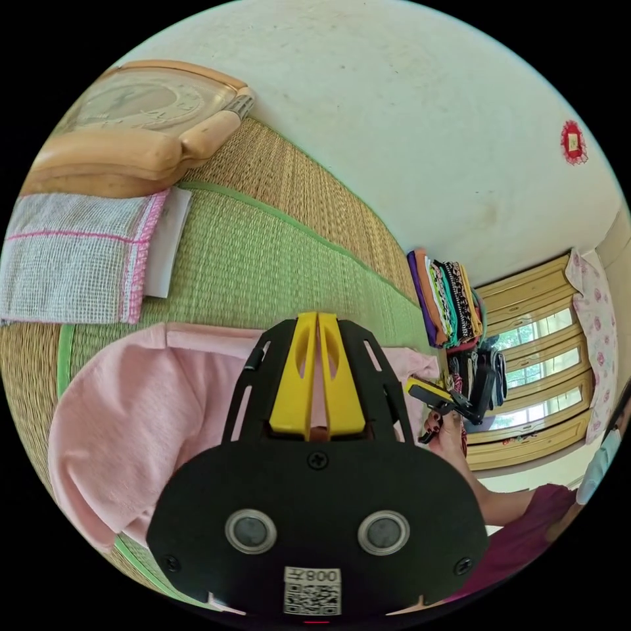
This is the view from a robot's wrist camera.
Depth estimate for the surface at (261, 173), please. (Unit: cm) 23.7 cm
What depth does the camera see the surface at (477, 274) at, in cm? 126.3 cm
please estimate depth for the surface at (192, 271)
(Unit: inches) 5.6 in
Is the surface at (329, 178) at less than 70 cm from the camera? yes
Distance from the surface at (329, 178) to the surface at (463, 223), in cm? 72.4 cm
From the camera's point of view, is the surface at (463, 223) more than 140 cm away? no
